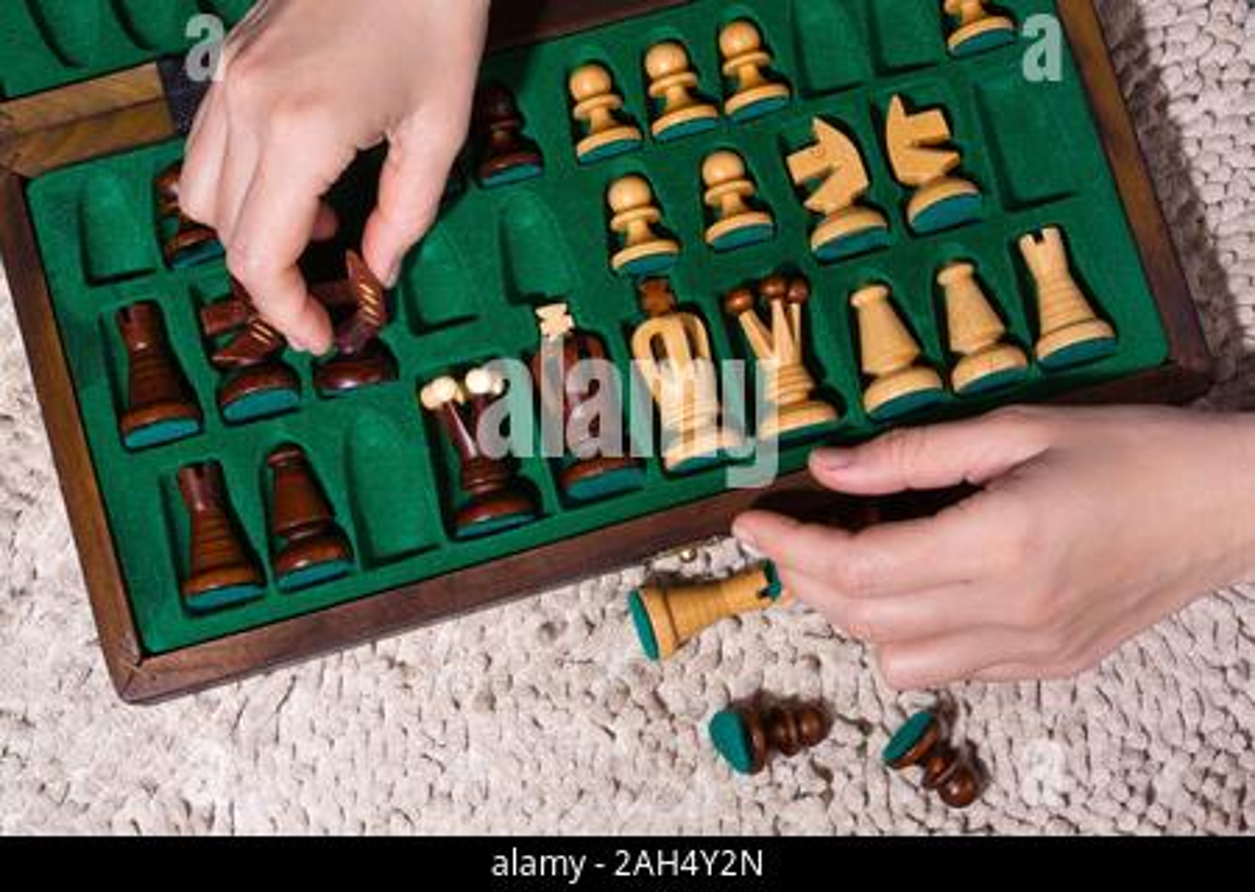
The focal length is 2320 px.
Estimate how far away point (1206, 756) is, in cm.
75.6
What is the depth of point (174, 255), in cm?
70.3
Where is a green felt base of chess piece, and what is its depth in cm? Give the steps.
Position in the image: (495, 525)
Opposite edges: (458, 536), (534, 514)
Apparent size = sqrt((534 - 458)^2 + (536 - 514)^2) = 79 px
Physical size: about 2.4 cm
Distance = focal length * physical size / apparent size = 2320 * 2.4 / 79 = 70.5 cm
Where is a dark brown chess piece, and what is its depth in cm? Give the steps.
Position in the image: (581, 411)
Opposite edges: (550, 308), (606, 494)
Apparent size = sqrt((606 - 550)^2 + (494 - 308)^2) = 194 px
Physical size: about 5.9 cm
Distance = focal length * physical size / apparent size = 2320 * 5.9 / 194 = 70.6 cm
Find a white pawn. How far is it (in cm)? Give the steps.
Position in the image: (734, 204)
Opposite edges: (718, 151), (743, 246)
Apparent size = sqrt((743 - 718)^2 + (246 - 151)^2) = 98 px
Physical size: about 3.0 cm
Distance = focal length * physical size / apparent size = 2320 * 3.0 / 98 = 71.0 cm
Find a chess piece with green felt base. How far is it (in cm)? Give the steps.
Position in the image: (698, 609)
Opposite edges: (637, 628), (779, 581)
Apparent size = sqrt((779 - 637)^2 + (628 - 581)^2) = 150 px
Physical size: about 4.7 cm
Distance = focal length * physical size / apparent size = 2320 * 4.7 / 150 = 72.7 cm
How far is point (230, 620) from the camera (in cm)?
69.7
